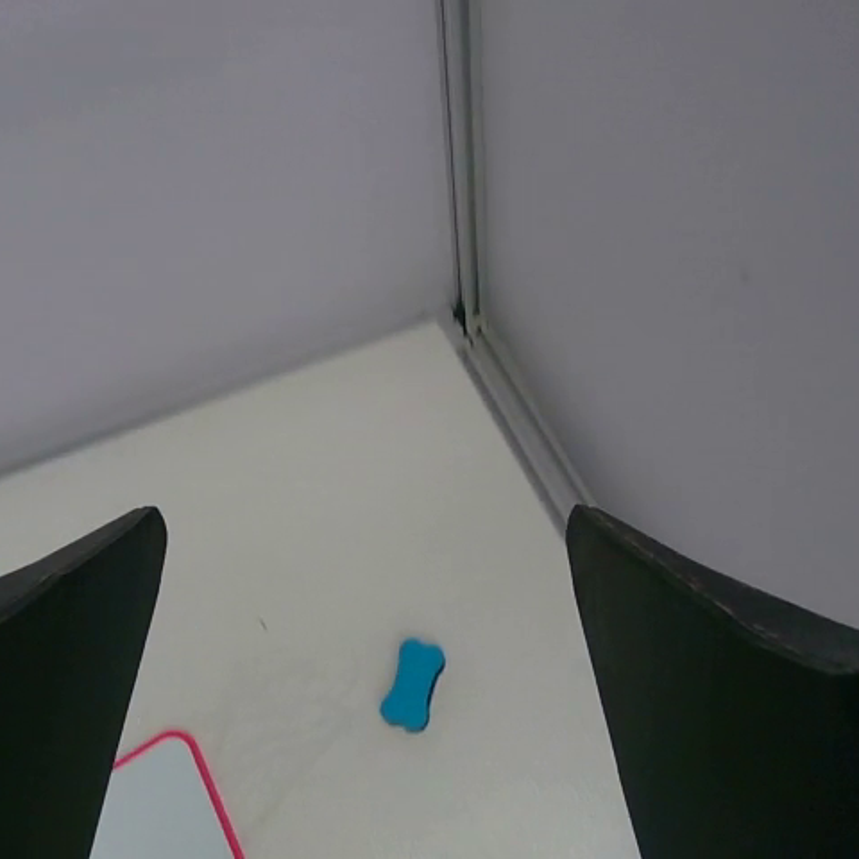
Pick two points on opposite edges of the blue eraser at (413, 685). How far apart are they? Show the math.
Actual size: about 7.0 cm
Endpoints: (400, 726), (427, 644)
Apparent size = sqrt((427 - 400)^2 + (726 - 644)^2) = 86 px
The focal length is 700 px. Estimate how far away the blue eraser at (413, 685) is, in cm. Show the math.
Depth = focal length * actual size / apparent size = 700 * 7.0 / 86 = 57.0 cm
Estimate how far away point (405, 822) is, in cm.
54.4
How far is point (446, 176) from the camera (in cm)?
70.9
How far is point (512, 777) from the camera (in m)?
0.549
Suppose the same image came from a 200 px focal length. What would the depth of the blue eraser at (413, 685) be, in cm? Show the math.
Depth = focal length * actual size / apparent size = 200 * 7.0 / 86 = 16.3 cm
